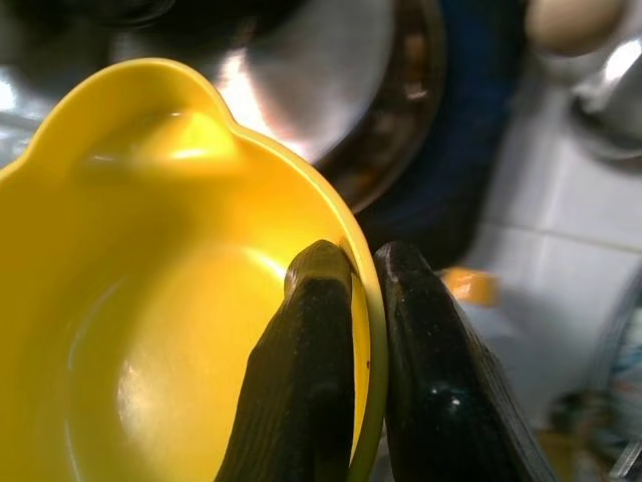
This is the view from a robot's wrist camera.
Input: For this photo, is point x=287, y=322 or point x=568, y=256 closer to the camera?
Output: Point x=287, y=322
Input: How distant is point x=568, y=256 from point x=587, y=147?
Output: 0.100 meters
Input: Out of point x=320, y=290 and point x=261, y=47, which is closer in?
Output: Point x=320, y=290
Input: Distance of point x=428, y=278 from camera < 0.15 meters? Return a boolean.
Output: True
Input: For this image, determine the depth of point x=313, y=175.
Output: 0.094 meters
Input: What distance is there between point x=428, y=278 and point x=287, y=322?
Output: 0.029 meters
